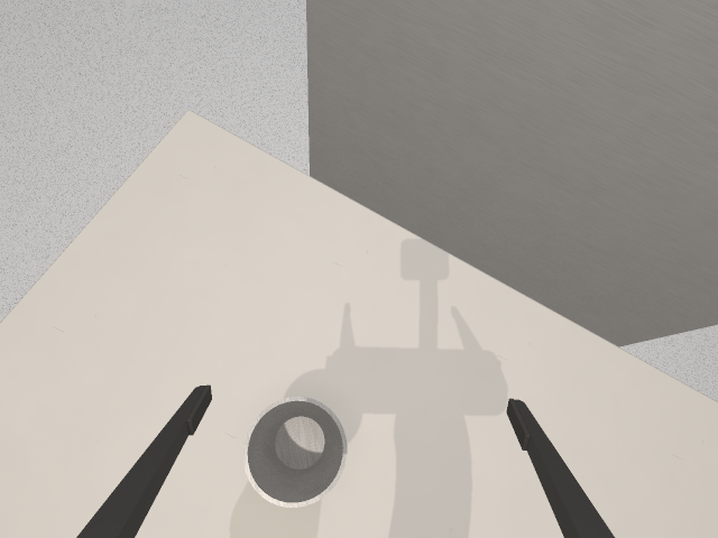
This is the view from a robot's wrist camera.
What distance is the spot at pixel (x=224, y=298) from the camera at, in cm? About 43.6 cm from the camera.
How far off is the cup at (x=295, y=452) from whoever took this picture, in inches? The depth is 15.5 in.
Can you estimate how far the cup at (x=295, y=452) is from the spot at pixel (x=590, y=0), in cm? My estimate is 53.2 cm.
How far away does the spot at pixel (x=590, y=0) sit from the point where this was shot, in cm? 45.1 cm from the camera.
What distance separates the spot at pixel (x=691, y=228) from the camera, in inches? About 24.9 in from the camera.
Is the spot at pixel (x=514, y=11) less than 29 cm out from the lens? No.
